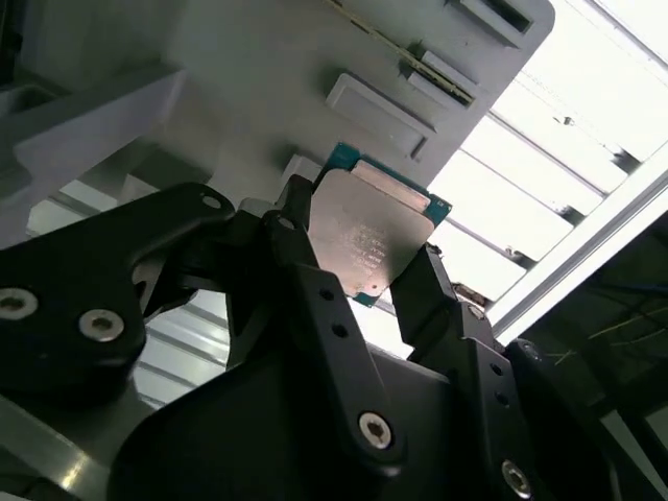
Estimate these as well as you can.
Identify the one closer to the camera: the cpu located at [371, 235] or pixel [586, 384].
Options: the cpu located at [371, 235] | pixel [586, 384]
the cpu located at [371, 235]
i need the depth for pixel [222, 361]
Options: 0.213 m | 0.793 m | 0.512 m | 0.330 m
0.330 m
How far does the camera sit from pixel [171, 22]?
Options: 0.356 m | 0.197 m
0.197 m
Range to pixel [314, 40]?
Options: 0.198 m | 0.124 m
0.198 m
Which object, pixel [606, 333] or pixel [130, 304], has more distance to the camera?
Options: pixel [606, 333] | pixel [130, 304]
pixel [606, 333]
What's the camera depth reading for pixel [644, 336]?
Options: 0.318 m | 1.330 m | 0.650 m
1.330 m
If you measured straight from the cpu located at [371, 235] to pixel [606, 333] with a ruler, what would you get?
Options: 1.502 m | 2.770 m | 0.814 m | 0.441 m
1.502 m
